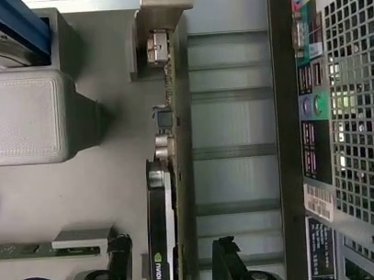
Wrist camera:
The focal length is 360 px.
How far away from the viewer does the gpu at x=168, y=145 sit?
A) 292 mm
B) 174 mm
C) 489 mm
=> B)
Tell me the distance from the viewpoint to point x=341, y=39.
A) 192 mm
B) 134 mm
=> A)
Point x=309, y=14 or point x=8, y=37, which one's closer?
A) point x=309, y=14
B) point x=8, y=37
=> B)
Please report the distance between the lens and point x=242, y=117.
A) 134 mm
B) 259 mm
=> B)
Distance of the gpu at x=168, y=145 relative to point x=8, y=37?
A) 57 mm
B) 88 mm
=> B)
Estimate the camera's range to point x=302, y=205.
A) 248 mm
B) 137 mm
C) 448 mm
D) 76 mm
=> A)
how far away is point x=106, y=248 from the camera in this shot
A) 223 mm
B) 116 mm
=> A)
